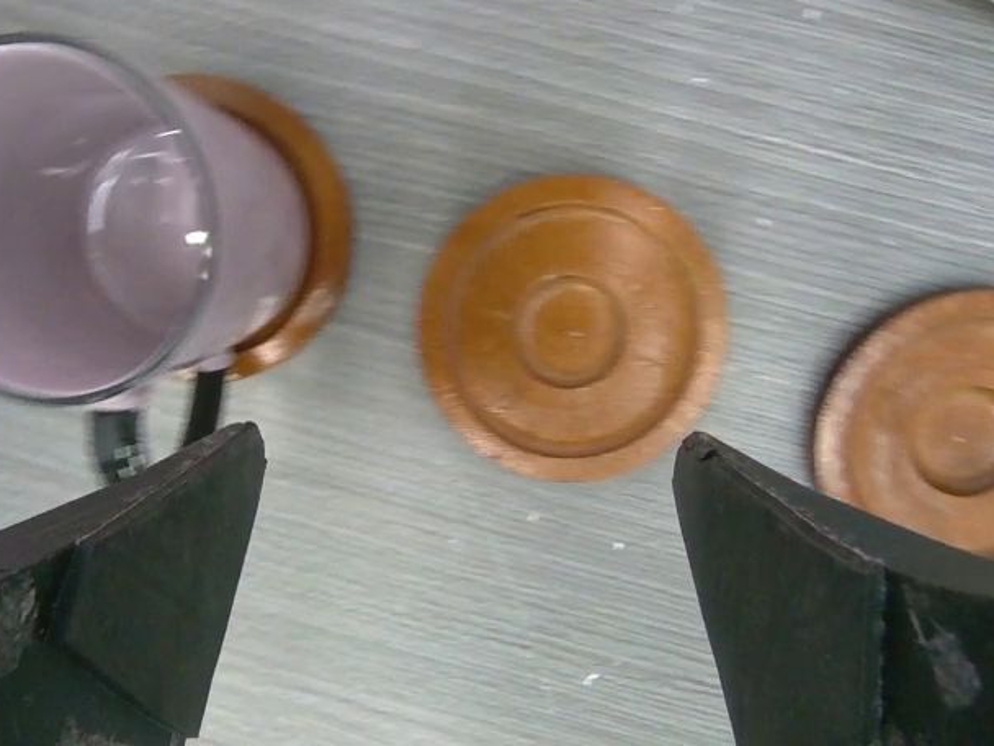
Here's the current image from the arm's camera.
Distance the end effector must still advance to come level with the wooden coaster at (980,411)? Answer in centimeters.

6.4 centimeters along the approach axis.

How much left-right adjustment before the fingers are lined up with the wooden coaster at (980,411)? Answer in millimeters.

Approximately 181 millimeters to the right.

